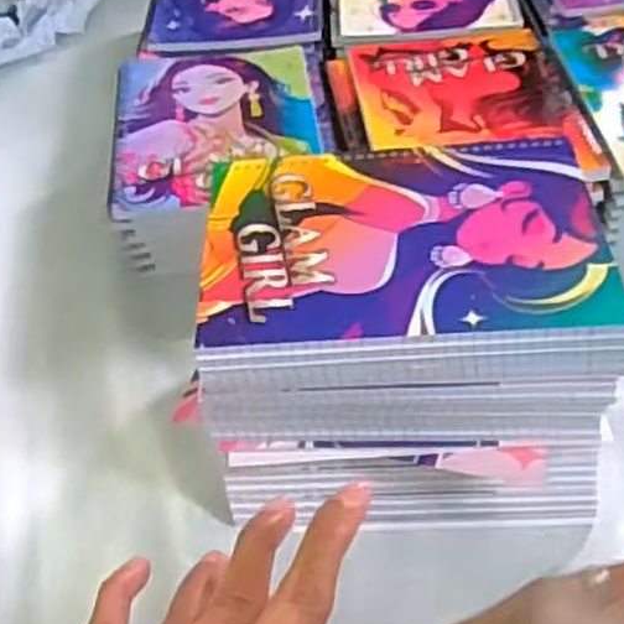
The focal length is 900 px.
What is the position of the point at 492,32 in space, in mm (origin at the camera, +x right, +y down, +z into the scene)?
(146, -227, 747)

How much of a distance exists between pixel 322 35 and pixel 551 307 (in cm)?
43.5

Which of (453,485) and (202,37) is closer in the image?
(453,485)

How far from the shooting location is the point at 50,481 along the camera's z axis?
1.709 ft

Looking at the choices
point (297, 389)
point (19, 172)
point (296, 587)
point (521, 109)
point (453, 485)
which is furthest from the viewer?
point (19, 172)

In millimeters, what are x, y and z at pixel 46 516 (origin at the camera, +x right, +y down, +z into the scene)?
(-151, 117, 501)

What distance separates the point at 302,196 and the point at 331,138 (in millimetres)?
202

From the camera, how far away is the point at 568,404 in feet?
1.46

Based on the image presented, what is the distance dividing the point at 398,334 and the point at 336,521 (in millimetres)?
144

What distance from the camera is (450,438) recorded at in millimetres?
463

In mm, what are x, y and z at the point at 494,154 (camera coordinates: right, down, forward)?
(99, -86, 502)

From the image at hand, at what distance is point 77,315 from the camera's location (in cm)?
64.7

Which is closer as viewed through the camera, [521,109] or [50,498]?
[50,498]

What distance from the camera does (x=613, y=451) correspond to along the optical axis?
1.759 feet

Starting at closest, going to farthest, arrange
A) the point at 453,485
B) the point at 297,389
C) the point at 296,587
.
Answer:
the point at 296,587 → the point at 297,389 → the point at 453,485

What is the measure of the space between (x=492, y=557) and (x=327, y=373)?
156 mm

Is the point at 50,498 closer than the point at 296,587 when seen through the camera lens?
No

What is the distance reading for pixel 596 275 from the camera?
0.43 meters

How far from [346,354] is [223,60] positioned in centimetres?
40.1

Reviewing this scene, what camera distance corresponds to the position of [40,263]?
681 mm

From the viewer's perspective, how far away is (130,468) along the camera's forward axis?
0.54 meters

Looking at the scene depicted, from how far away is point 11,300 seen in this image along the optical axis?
647mm

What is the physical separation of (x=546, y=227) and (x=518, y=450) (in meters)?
0.11
